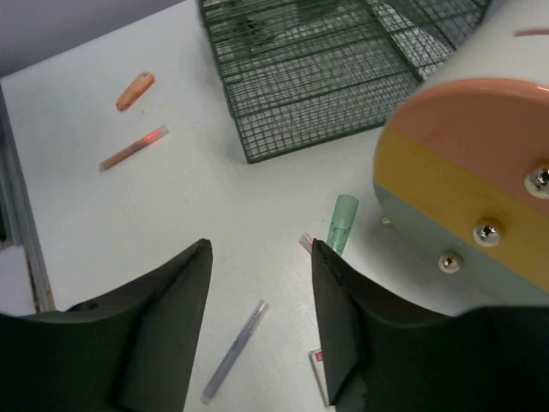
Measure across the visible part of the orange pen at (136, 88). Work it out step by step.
Real span ≈ 8.7 cm
Edges: (118, 108), (151, 72)
Span in the image = √((151 - 118)² + (108 - 72)²) = 49 px
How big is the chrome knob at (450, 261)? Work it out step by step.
Real span ≈ 2.1 cm
Edges: (450, 251), (450, 273)
Span in the image = 273 - 251 = 22 px
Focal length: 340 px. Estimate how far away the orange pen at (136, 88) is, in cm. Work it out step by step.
Depth = focal length × real span / span in the image = 340 × 8.7 / 49 = 60.4 cm
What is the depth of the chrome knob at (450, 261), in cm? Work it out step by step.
Depth = focal length × real span / span in the image = 340 × 2.1 / 22 = 32.5 cm
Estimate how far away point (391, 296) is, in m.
0.09
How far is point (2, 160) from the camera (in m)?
0.54
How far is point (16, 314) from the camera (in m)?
0.41
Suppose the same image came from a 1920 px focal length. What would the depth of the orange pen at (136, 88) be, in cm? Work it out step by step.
Depth = focal length × real span / span in the image = 1920 × 8.7 / 49 = 340.9 cm
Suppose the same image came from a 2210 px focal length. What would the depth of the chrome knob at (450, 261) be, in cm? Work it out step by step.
Depth = focal length × real span / span in the image = 2210 × 2.1 / 22 = 211.0 cm
